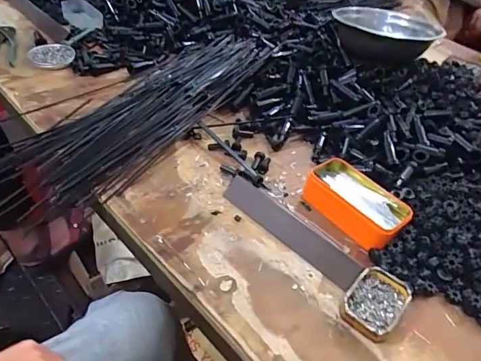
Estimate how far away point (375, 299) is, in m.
0.485
